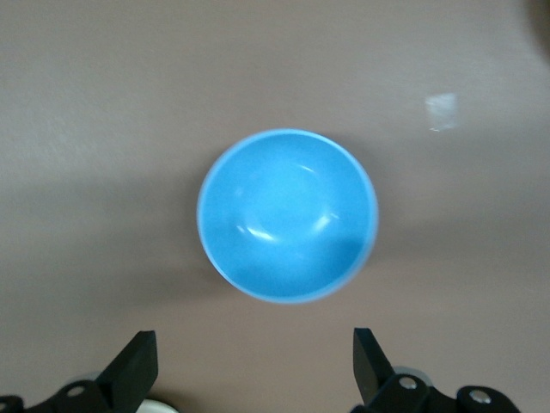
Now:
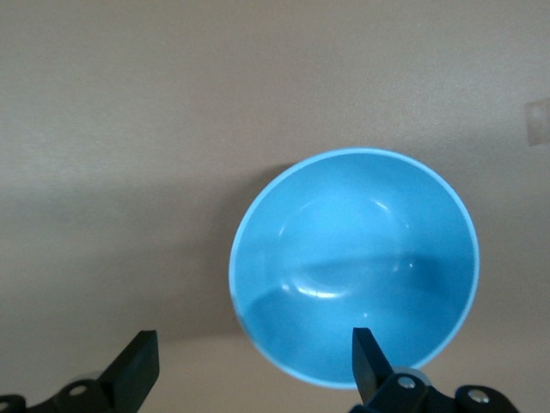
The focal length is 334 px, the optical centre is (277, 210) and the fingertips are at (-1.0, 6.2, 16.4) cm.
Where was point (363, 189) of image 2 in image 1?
[298, 161]
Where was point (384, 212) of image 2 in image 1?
[316, 179]
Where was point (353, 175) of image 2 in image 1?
[290, 150]
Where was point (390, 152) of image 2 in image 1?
[313, 134]
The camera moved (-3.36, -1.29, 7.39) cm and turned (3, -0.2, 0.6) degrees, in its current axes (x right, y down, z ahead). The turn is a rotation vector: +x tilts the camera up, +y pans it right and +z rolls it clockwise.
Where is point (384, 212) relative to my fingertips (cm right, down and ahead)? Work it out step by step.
Match in image 1: (316, 179)
Lens distortion: small
Without the rotation = (316, 179) rotated by (-3, 0.2, -0.6) degrees = (317, 196)
Disparity in x = 317 - 384 = -67 px
Pixels from centre = 317 - 277 = 40 px
Depth = (focal length * move right - pixels from centre * move ahead) / disparity = (334 * (-3.36) - 40 * 7.39) / (-67) = (-1122.24 - 295.6) / (-67) = -1417.84 / (-67) = 21.2 cm
Right of the camera = (x - centre x) * depth / focal length = (384 - 277) * 21.2 / 334 = 6.8 cm
Down from the camera = (y - centre y) * depth / focal length = (212 - 210) * 21.2 / 334 = 0.1 cm
Offset = (right, down, depth) - fingertips = (6.8, 0.1, 21.2) - (-1.0, 6.2, 16.4) = (7.8, -6.1, 4.8) cm
Would closing now pinch that exact spot? no
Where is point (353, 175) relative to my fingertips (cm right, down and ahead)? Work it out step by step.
Match in image 1: (290, 150)
Lens distortion: small
Without the rotation = (290, 150) rotated by (-3, 0.2, -0.6) degrees = (291, 168)
Disparity in x = 291 - 353 = -62 px
Pixels from centre = 291 - 277 = 14 px
Depth = (focal length * move right - pixels from centre * move ahead) / disparity = (334 * (-3.36) - 14 * 7.39) / (-62) = (-1122.24 - 103.46) / (-62) = -1225.7 / (-62) = 19.8 cm
Right of the camera = (x - centre x) * depth / focal length = (353 - 277) * 19.8 / 334 = 4.5 cm
Down from the camera = (y - centre y) * depth / focal length = (175 - 210) * 19.8 / 334 = -2.1 cm
Offset = (right, down, depth) - fingertips = (4.5, -2.1, 19.8) - (-1.0, 6.2, 16.4) = (5.5, -8.3, 3.4) cm
Would closing now pinch that exact spot? no
